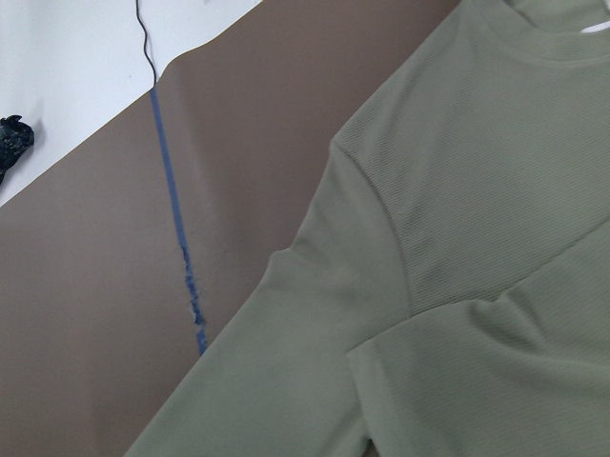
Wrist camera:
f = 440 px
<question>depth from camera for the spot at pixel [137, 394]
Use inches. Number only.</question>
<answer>17.4</answer>
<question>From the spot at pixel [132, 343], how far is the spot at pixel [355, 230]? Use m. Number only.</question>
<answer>0.270</answer>
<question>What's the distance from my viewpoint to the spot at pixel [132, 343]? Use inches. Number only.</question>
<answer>18.0</answer>
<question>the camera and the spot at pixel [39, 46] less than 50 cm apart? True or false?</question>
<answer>false</answer>
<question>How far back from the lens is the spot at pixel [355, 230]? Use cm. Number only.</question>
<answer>35.0</answer>
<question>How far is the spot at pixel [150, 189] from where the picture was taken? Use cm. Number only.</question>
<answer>48.3</answer>
